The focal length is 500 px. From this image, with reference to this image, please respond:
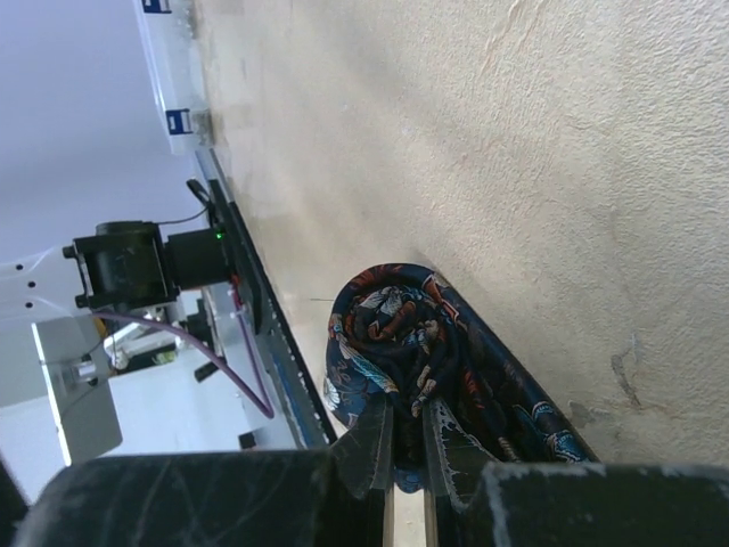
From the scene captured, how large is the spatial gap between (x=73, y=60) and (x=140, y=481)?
2.504ft

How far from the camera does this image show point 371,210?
20.4cm

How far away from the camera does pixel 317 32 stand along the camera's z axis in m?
0.217

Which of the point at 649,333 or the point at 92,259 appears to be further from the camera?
the point at 92,259

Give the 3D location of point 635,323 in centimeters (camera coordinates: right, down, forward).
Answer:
(5.4, 1.0, 9.3)

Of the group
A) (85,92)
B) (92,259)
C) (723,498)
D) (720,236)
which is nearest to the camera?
(723,498)

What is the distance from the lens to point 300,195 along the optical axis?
30.2 centimetres

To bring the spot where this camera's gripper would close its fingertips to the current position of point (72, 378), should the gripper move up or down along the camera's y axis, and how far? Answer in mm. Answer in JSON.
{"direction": "down", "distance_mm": 225}

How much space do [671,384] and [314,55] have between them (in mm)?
199

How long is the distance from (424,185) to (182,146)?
0.481 metres

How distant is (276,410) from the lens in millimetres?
573

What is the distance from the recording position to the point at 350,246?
0.790 ft

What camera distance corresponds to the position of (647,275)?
0.088 meters

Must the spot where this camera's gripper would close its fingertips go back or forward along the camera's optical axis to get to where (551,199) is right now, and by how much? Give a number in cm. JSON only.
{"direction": "back", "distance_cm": 3.7}

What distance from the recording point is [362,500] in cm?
6.3

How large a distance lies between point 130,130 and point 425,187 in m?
0.707

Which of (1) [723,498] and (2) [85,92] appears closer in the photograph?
(1) [723,498]

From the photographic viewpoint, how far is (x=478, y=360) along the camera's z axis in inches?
5.48

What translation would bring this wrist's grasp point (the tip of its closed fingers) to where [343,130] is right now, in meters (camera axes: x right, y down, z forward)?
(-0.023, -0.099, 0.070)

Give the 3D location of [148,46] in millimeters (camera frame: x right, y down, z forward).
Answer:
(-218, -232, 530)

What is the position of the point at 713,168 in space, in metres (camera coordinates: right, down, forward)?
(0.055, -0.017, 0.073)

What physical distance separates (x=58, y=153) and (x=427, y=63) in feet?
2.417

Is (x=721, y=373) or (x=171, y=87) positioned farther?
(x=171, y=87)

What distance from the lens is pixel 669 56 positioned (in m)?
0.075

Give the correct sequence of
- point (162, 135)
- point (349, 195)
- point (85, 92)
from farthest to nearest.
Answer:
point (162, 135) → point (85, 92) → point (349, 195)

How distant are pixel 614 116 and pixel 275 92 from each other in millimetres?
246

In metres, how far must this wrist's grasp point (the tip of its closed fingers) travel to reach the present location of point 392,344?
0.018
